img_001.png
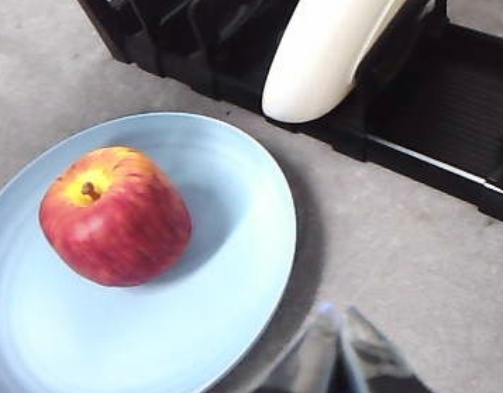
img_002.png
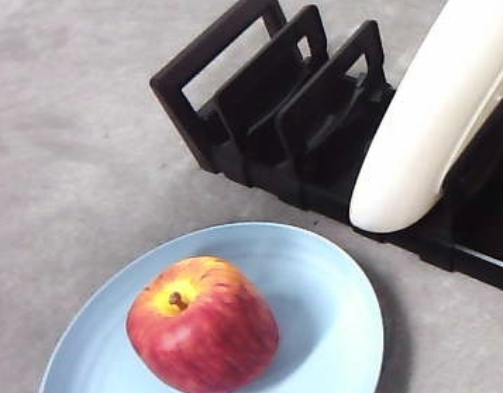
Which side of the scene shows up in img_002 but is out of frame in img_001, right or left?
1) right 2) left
2)

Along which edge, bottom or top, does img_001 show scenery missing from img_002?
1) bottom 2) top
1)

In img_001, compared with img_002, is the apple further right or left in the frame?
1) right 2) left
2)

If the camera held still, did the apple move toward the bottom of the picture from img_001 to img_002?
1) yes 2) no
1)

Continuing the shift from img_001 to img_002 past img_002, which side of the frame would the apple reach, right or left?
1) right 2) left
1)

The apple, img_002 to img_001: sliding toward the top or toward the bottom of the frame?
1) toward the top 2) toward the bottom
1)

